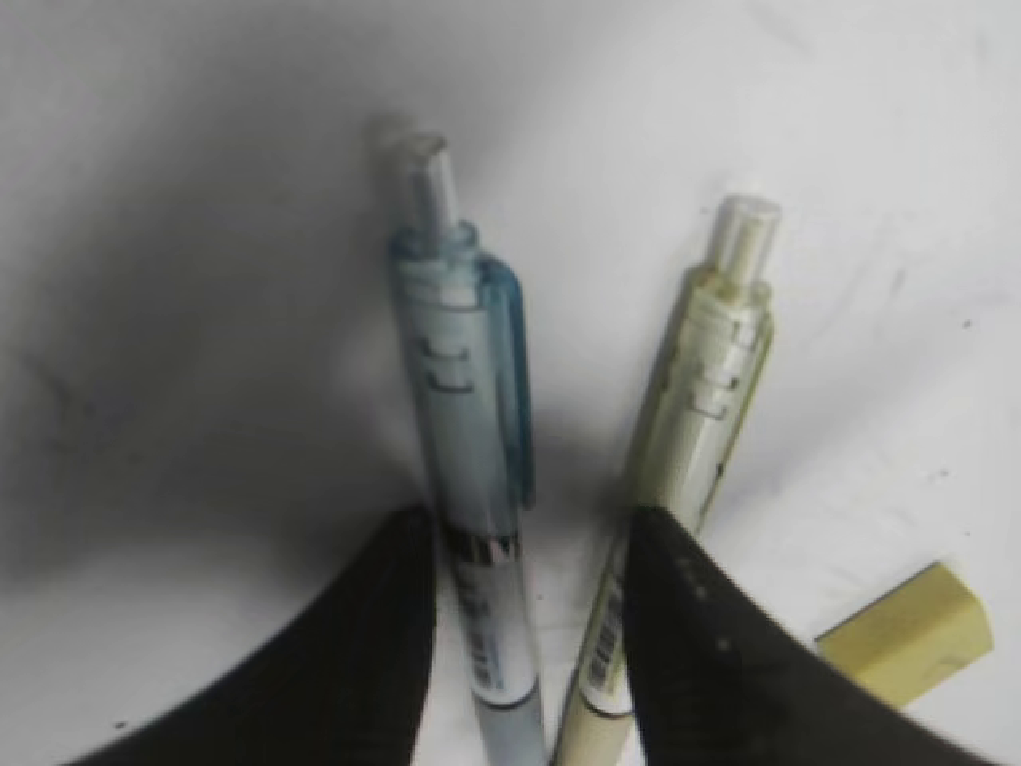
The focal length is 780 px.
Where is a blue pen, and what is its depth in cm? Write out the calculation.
Position in the image: (466, 463)
Edges: (423, 460), (529, 440)
Size in pixels = sqrt((529 - 423)**2 + (460 - 440)**2) = 108 px
Actual size ~ 1.5 cm
Distance = focal length * actual size / size in pixels = 780 * 1.5 / 108 = 10.8 cm
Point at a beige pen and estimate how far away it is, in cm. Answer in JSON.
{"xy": [702, 385], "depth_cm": 10.7}
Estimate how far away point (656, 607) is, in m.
0.09
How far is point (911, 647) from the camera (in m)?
0.15
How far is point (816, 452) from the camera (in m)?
0.13
